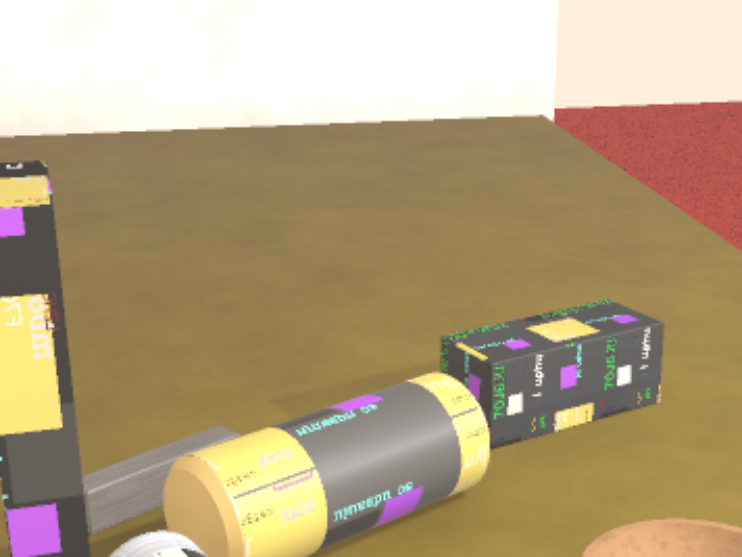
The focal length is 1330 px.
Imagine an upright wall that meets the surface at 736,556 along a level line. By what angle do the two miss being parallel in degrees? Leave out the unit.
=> 41
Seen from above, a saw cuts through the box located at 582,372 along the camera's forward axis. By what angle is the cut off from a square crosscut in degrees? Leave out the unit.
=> 30
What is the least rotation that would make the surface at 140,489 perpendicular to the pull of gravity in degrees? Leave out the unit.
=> 90
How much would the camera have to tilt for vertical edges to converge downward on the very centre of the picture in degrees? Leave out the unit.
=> 72
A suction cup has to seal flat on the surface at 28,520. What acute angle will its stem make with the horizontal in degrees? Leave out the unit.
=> 0
